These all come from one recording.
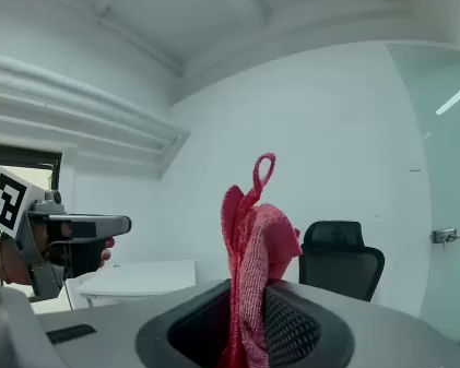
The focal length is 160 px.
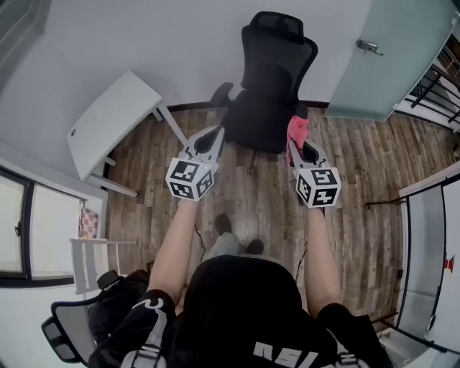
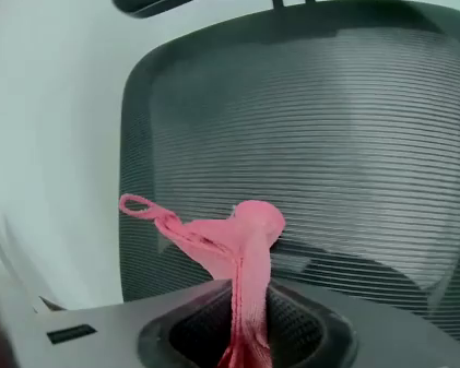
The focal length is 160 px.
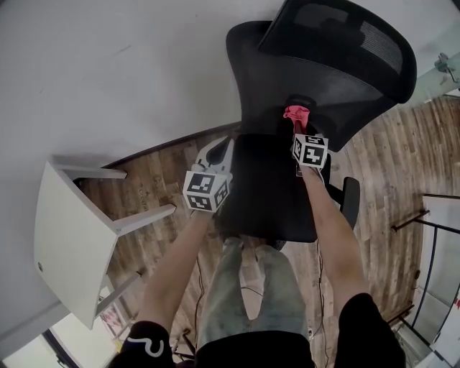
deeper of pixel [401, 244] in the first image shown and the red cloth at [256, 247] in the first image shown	pixel [401, 244] in the first image shown
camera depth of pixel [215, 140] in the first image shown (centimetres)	151.5
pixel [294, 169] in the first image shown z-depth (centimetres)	110.8
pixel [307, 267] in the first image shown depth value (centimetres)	91.6
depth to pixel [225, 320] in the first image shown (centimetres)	8.1
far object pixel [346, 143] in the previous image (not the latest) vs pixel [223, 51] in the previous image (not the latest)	pixel [223, 51] in the previous image (not the latest)
